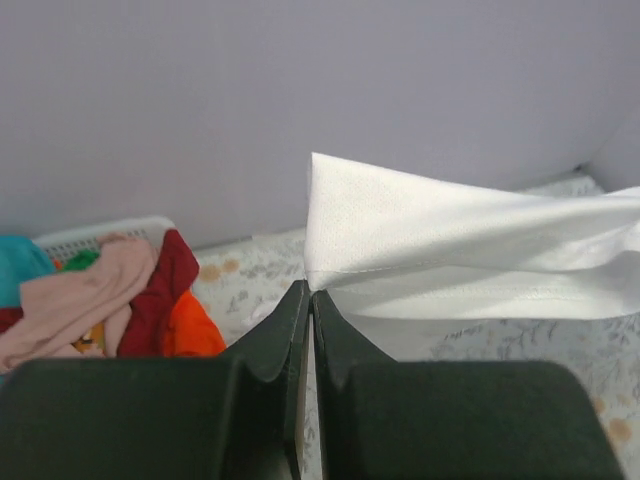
In this picture, how far from the camera is the white lattice basket located at (90,232)? Give it in meters. Tell me briefly. -> I'd estimate 0.612 m.
In this picture, how far from the camera is pixel (124,336)? Give it in meters. Tell me briefly. -> I'd estimate 0.479 m.
In this picture, how far from the camera is the cloth located at (450,250)? Give it in meters. Tell me briefly. -> I'd estimate 0.163 m.
In this picture, how far from the camera is pixel (466,342)? Give it in meters. Tell me briefly. -> I'd estimate 0.634 m.
In this picture, how far from the camera is pixel (303,310)? Give it in meters. Tell me briefly. -> I'd estimate 0.112 m.
In this picture, how far from the camera is pixel (441,388)? Give it in meters. Tell me briefly. -> I'd estimate 0.032 m.
Which of the two, pixel (327,339) or pixel (603,61), is further from the camera? Tell me briefly. -> The more distant is pixel (603,61).
The cloth located at (450,250) from pixel (466,342), distance? Give it in meters. Tell me briefly. -> I'd say 0.533 m.
